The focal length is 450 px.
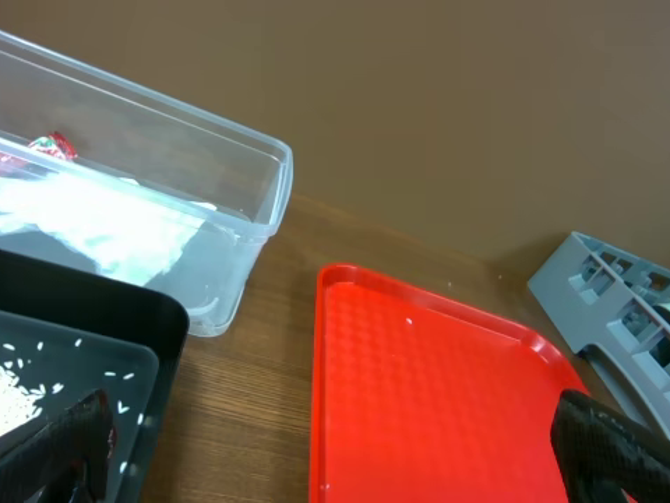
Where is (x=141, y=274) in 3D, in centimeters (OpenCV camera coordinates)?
(-13.8, 1.6, 32.2)

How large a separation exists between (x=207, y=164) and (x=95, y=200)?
176 mm

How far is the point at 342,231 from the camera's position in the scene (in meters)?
0.58

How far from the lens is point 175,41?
523 mm

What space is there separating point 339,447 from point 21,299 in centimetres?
22.3

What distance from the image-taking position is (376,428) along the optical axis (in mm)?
327

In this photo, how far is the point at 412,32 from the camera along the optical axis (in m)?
0.52

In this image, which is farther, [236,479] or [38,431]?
[236,479]

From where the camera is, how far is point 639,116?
1.898 ft

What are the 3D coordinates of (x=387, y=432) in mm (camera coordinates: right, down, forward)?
(38, 131, 327)

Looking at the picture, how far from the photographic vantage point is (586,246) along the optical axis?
0.65 metres

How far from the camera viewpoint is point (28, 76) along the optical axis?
401mm

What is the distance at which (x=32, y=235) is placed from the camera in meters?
0.30

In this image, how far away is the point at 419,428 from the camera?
34.3 centimetres

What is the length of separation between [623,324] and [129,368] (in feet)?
1.70

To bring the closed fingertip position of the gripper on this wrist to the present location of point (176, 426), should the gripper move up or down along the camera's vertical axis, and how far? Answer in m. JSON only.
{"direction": "down", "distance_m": 0.071}

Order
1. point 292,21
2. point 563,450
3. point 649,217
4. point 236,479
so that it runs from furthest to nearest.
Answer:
point 649,217 → point 292,21 → point 236,479 → point 563,450

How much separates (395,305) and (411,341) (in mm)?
52

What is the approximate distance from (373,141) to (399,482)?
41.6 cm

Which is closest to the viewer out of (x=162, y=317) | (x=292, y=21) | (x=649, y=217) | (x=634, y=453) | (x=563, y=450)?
(x=634, y=453)

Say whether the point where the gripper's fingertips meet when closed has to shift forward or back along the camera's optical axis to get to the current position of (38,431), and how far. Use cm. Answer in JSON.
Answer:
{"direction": "back", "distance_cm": 2.2}

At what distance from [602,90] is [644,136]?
0.315 ft

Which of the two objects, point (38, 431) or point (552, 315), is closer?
point (38, 431)

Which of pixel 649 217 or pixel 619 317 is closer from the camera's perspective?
pixel 619 317

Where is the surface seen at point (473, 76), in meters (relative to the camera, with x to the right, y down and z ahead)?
(0.169, -0.213, 0.549)

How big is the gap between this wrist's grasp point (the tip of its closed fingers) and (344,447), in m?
0.23

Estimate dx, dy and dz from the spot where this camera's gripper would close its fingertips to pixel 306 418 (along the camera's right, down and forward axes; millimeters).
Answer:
(-19, 81, 217)
